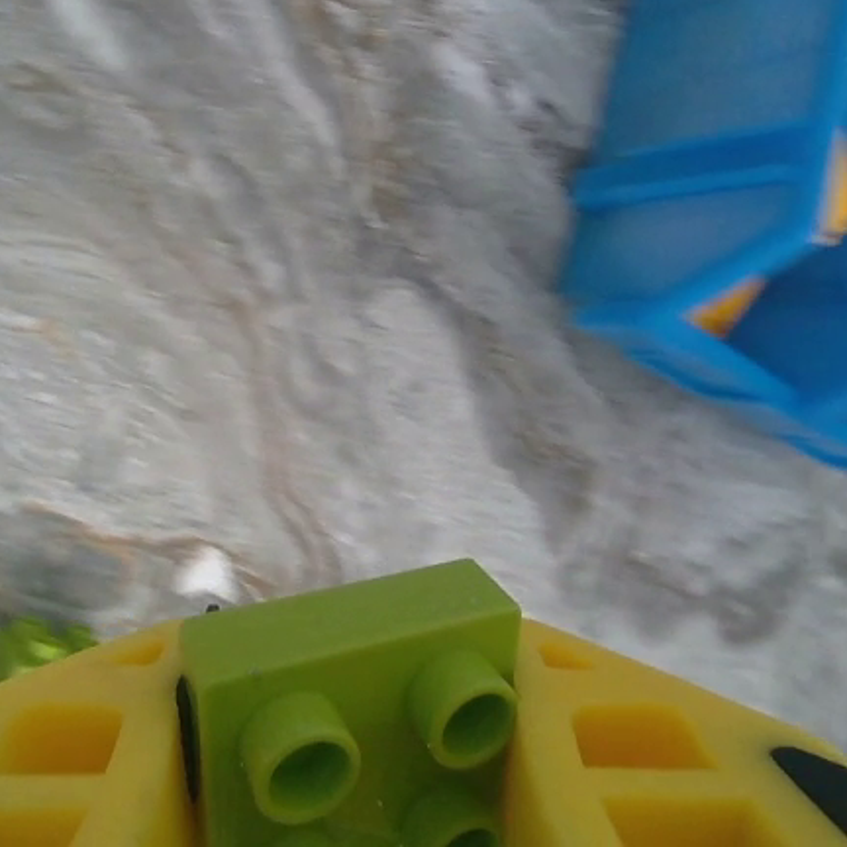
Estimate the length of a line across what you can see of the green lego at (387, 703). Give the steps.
True size ≈ 2.9 cm
Endpoints: (189, 703), (514, 703)
Size in pixels = 514 − 189 = 325 px
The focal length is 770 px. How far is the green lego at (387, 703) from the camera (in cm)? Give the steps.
Distance from the camera = focal length × true size / size in pixels = 770 × 2.9 / 325 = 6.9 cm
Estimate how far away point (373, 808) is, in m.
0.070
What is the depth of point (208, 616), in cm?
7.0
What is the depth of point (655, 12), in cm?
35.3
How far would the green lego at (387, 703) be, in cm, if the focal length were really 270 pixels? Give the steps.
Distance from the camera = focal length × true size / size in pixels = 270 × 2.9 / 325 = 2.4 cm
